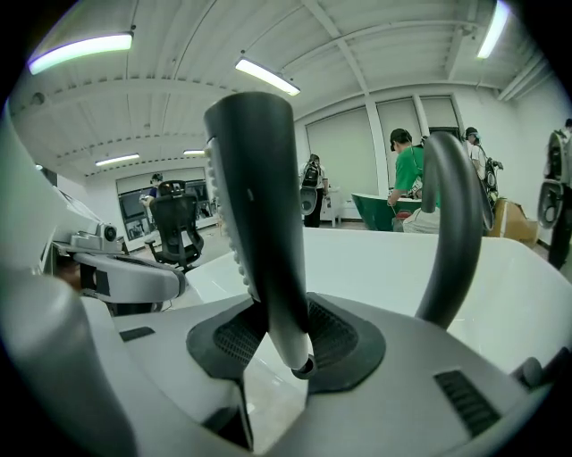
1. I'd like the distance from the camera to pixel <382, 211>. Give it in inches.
77.2in.
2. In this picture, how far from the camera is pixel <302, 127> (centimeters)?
307.8cm.
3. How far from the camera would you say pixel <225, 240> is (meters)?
3.052m.
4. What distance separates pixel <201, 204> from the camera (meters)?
4.971m.
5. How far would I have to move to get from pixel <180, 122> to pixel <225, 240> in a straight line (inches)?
119.1in.
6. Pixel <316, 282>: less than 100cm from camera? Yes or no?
Yes.
